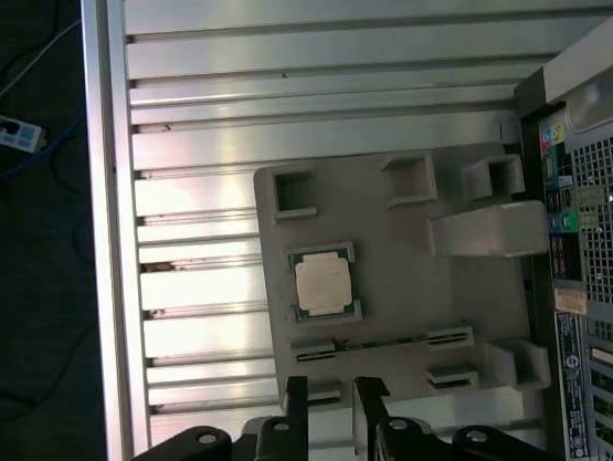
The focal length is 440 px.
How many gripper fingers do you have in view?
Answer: Two
Which is closest to the camera between point (x=517, y=237) and point (x=122, y=294)? Reply in plain English.
Answer: It's point (x=517, y=237).
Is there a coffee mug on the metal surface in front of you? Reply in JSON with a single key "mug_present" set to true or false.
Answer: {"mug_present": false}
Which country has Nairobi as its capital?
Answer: Kenya
Could you check if the point seen at (x=379, y=342) is closer to the camera than 90 centimeters? Return a boolean.
Answer: True
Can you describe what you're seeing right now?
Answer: A grey tray holding a computer processor sits on a ridged metal surface, with my black gripper at the bottom of the view and part of a computer on the right.
